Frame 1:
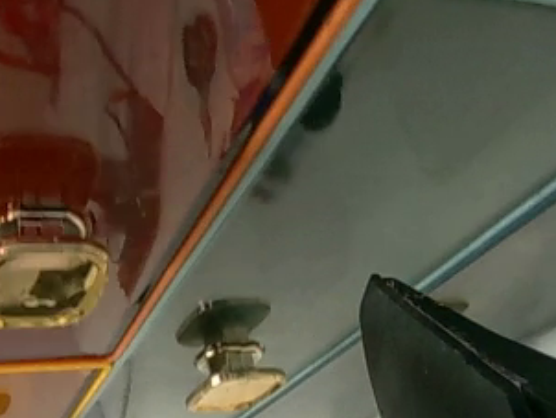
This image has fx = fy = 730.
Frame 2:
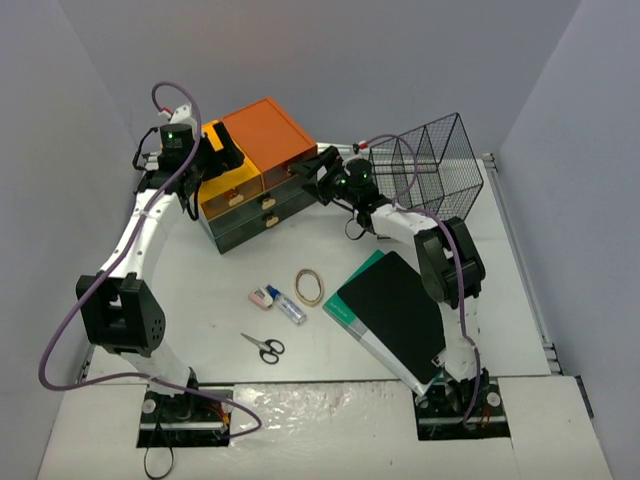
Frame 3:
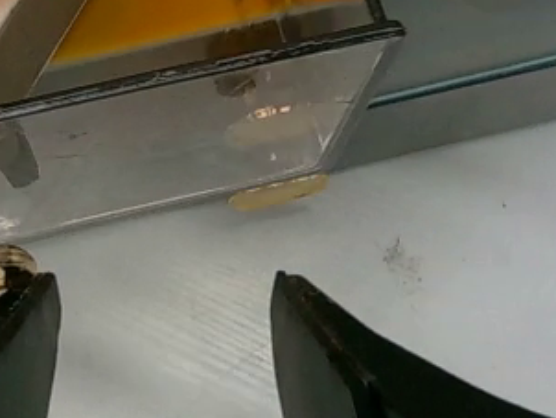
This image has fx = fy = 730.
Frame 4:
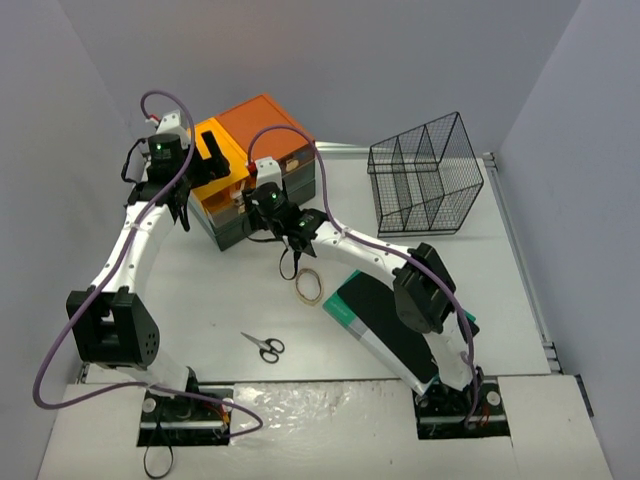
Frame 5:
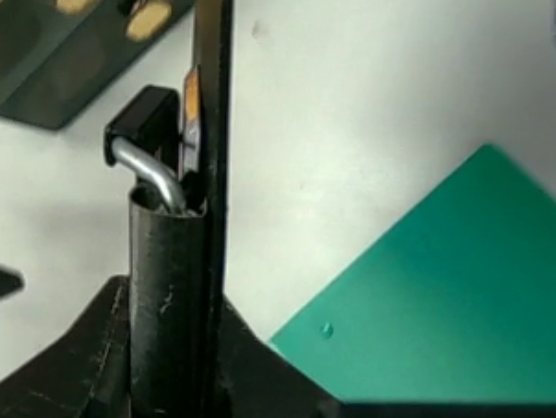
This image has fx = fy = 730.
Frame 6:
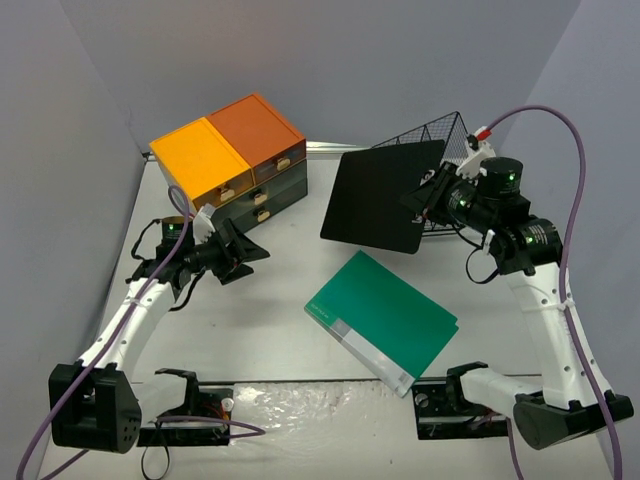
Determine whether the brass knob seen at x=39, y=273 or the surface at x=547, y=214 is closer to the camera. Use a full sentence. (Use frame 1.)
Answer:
Weighing the brass knob seen at x=39, y=273 against the surface at x=547, y=214 for camera distance, the nearer is the brass knob seen at x=39, y=273.
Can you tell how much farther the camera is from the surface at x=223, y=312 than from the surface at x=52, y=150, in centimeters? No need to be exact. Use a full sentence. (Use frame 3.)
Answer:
Along the optical axis, the surface at x=223, y=312 is offset behind the surface at x=52, y=150 by 21 cm.
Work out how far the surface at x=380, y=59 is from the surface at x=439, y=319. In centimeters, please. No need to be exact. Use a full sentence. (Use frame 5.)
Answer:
Taking depth into account, the surface at x=380, y=59 and the surface at x=439, y=319 are 18 cm apart.
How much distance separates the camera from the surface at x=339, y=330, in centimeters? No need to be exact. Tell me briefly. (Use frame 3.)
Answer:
The depth of the surface at x=339, y=330 is 11 cm.
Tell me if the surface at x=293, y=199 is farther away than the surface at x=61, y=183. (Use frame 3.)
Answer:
yes
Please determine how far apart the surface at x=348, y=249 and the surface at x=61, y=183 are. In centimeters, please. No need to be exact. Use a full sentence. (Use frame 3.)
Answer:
The surface at x=61, y=183 lies at a distance from the surface at x=348, y=249 of about 22 cm.
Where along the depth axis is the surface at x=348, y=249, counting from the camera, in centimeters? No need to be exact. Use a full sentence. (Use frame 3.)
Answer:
From the lens, the surface at x=348, y=249 is about 32 cm away.
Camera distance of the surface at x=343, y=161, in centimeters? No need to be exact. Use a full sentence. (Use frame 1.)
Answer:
Measured from the camera, the surface at x=343, y=161 is 15 cm away.
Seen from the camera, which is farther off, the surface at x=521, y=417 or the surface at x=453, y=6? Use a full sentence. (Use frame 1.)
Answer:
Given the surface at x=521, y=417 and the surface at x=453, y=6, the farther one from the lens is the surface at x=453, y=6.
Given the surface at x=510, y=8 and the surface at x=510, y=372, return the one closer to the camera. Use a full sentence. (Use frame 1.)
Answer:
Comparing the surface at x=510, y=8 and the surface at x=510, y=372, the smaller distance from the camera belongs to the surface at x=510, y=372.
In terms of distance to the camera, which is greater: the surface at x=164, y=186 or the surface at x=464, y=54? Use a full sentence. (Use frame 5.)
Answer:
Between the surface at x=164, y=186 and the surface at x=464, y=54, the one lying at greater depth is the surface at x=464, y=54.
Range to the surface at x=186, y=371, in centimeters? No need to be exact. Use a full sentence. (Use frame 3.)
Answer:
The distance from the camera to the surface at x=186, y=371 is 31 cm.
